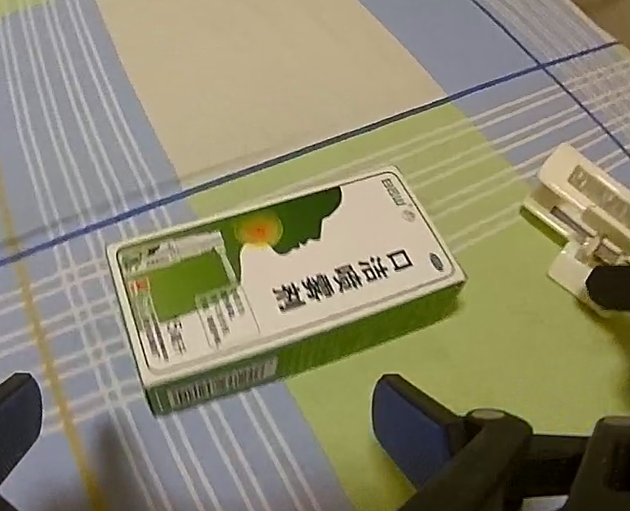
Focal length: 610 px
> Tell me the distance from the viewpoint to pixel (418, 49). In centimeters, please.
31.0
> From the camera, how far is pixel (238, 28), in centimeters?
30.3
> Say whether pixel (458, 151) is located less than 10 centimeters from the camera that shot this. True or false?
False
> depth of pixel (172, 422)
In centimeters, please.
19.1
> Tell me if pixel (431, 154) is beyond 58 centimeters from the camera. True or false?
False
